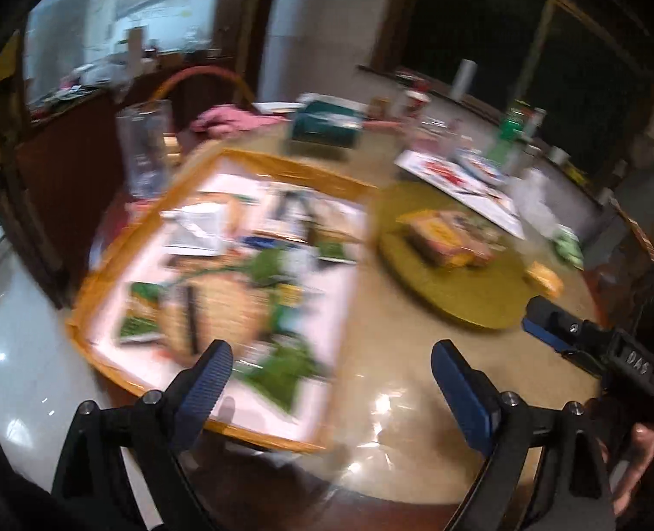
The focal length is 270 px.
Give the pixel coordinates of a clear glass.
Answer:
(146,146)

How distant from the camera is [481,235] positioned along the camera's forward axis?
0.365 m

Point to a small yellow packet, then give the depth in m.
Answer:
[544,281], 0.339 m

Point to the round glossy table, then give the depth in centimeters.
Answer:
[398, 375], 24.7 centimeters

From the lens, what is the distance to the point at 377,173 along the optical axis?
1.663 feet

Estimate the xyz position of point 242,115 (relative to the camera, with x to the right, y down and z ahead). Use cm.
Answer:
(-19.6, -34.9, 52.4)

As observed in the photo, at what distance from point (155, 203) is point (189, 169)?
0.677 ft

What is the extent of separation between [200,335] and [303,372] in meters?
0.077

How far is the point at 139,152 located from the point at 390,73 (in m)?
1.527

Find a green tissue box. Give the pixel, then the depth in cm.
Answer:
[325, 123], 45.0 cm

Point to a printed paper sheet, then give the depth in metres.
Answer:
[462,181], 0.545 metres

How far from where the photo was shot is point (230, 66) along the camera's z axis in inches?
44.57

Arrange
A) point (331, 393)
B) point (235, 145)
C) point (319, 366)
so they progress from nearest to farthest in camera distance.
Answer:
1. point (331, 393)
2. point (319, 366)
3. point (235, 145)

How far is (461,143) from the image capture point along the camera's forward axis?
70.4 centimetres

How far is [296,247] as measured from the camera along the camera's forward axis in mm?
261

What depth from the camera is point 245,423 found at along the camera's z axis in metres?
0.160

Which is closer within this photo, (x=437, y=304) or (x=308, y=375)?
(x=308, y=375)

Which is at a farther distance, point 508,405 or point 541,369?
point 541,369

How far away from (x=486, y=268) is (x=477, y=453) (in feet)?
0.889

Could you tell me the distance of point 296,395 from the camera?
0.175 m

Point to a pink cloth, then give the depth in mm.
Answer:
(230, 118), 500 mm

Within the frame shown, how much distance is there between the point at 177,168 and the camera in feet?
1.317

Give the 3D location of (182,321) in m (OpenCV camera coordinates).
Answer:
(-0.102, 0.039, 0.164)
